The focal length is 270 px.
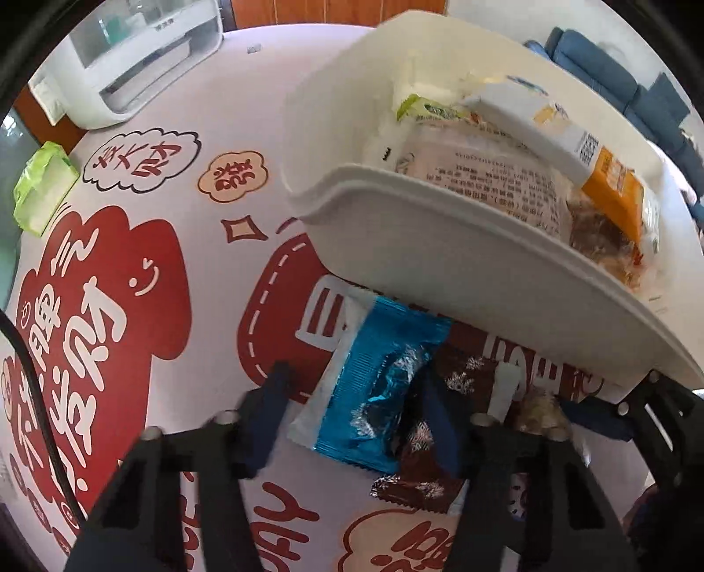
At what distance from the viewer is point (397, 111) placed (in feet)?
0.560

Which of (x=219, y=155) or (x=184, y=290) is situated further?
(x=219, y=155)

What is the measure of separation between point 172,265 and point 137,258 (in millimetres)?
36

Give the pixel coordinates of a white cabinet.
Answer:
(145, 66)

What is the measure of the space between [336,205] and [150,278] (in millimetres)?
141

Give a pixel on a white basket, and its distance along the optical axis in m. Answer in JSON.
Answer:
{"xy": [440, 211], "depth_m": 0.056}

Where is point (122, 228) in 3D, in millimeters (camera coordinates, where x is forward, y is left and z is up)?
(150, 177, 55)

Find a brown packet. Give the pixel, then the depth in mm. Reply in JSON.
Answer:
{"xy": [462, 374], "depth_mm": 109}

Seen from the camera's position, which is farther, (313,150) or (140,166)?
(140,166)

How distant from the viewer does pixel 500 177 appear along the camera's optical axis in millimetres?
101

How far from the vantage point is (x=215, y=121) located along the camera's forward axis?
0.185 meters

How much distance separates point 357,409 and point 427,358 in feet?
0.123

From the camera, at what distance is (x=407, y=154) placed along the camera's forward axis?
120 mm

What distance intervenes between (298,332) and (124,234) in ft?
0.526

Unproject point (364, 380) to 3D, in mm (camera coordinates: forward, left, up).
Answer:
(113, -6, -35)

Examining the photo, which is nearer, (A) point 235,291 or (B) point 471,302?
(B) point 471,302

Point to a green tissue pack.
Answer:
(42, 189)

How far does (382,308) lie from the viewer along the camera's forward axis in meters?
0.123

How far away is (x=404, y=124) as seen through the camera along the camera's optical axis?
6.49 inches

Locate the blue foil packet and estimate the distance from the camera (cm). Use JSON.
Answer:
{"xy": [379, 387], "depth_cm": 11.1}

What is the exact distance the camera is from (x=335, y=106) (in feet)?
0.305

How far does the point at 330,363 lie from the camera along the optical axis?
124 mm

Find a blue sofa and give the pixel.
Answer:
(638, 101)
